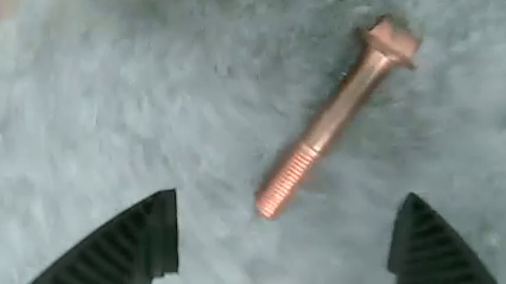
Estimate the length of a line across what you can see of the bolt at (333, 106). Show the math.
Real size ~ 6.9 cm
Endpoints: (260, 186), (404, 30)
Size in pixels = sqrt((404 - 260)**2 + (186 - 30)**2) = 212 px
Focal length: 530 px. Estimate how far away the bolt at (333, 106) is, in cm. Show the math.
Depth = focal length * real size / size in pixels = 530 * 6.9 / 212 = 17.2 cm
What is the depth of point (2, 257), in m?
0.204
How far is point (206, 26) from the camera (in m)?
0.178
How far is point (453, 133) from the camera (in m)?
0.174
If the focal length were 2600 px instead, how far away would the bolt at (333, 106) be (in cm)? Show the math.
Depth = focal length * real size / size in pixels = 2600 * 6.9 / 212 = 84.6 cm
